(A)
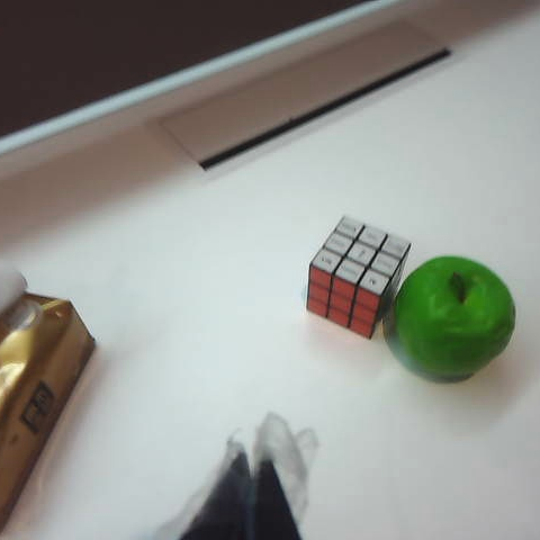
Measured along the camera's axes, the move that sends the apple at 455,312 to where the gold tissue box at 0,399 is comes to 10.7in left, 1.9in down and 1.3in back.
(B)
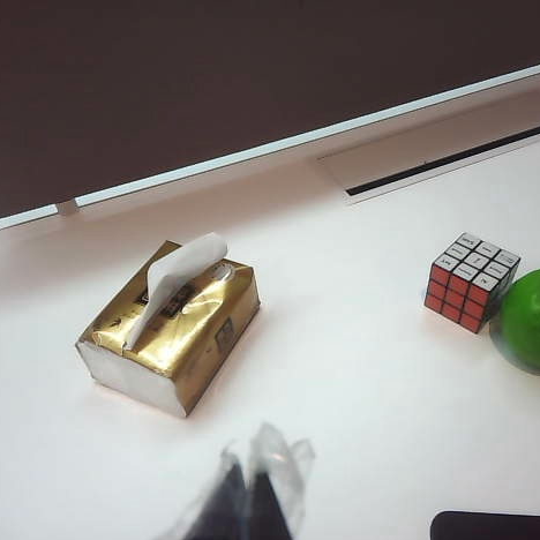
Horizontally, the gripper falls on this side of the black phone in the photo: left
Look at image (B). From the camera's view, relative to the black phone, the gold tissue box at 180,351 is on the left.
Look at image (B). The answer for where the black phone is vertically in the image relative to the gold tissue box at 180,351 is down.
